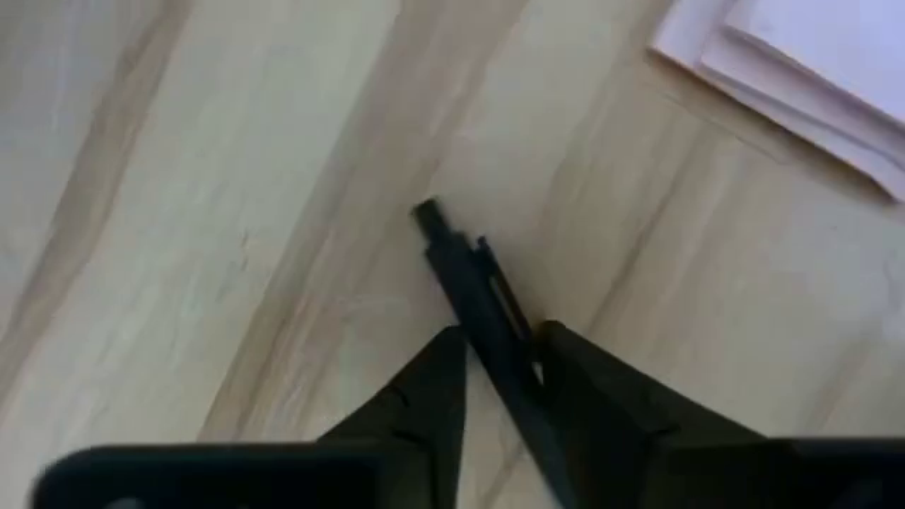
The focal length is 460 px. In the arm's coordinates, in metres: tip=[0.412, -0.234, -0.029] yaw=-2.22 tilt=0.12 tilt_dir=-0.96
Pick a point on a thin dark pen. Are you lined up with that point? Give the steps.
Thin dark pen: at (474, 289)
Where the gripper would land: (498, 339)
Offset right in the image ≈ -0.008 m
Offset up in the image ≈ 0.023 m
Image right, in the arm's axes = (cos(yaw), sin(yaw)) = (cos(-2.22), sin(-2.22)) = (-0.605, -0.797)
Image up, in the arm's axes = (-sin(yaw), cos(yaw)) = (0.797, -0.605)
Move = offset right × image right + offset up × image up = -0.008 × (-0.605, -0.797) + 0.023 × (0.797, -0.605) = (0.023, -0.008) m
Goal = tip + move = (0.412, -0.234) + (0.023, -0.008) = (0.435, -0.242) m
Length of the move = √(0.023² + (-0.008)²) = 0.024 m
Lined up (within 0.02 m)? 0.024 ≥ 0.02, so no
